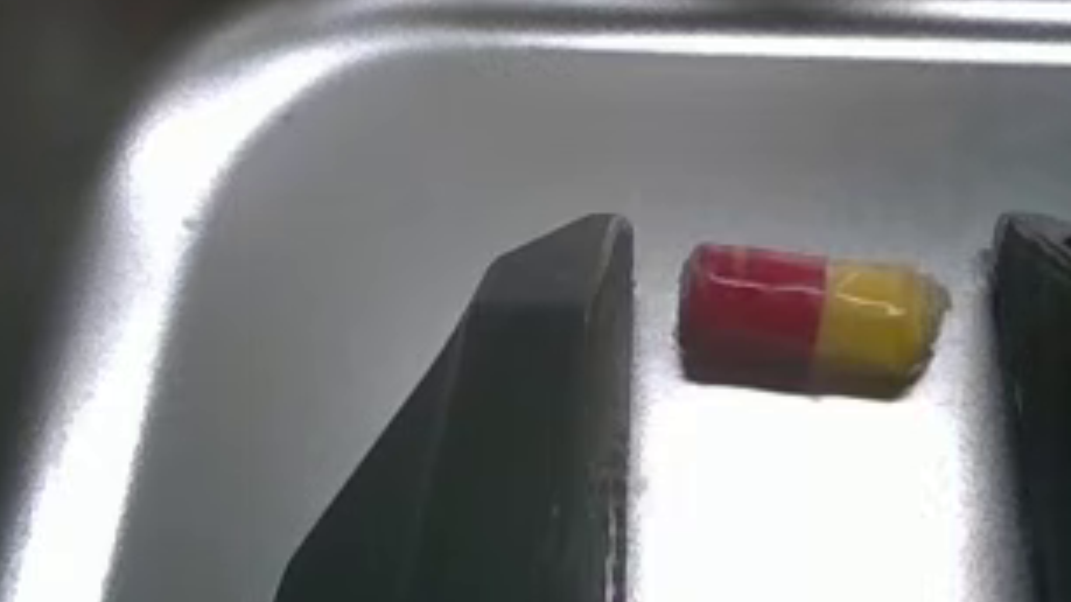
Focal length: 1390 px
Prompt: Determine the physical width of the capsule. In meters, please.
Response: 0.010 m.

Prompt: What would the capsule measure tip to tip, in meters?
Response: 0.018 m.

